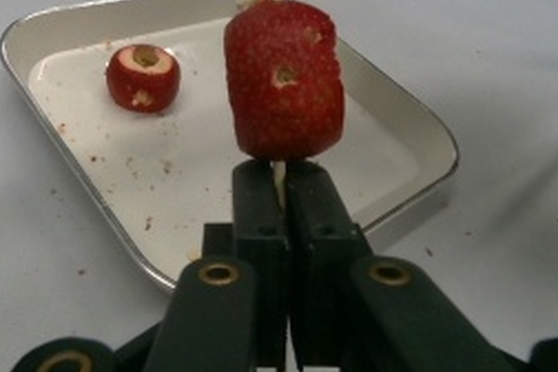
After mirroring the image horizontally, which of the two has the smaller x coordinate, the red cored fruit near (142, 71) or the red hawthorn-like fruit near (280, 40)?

the red hawthorn-like fruit

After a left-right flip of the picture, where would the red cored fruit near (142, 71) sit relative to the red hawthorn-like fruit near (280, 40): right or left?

right

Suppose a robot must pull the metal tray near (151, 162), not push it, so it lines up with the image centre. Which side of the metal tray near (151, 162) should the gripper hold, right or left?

right

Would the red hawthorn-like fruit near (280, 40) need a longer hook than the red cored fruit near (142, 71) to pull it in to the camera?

no

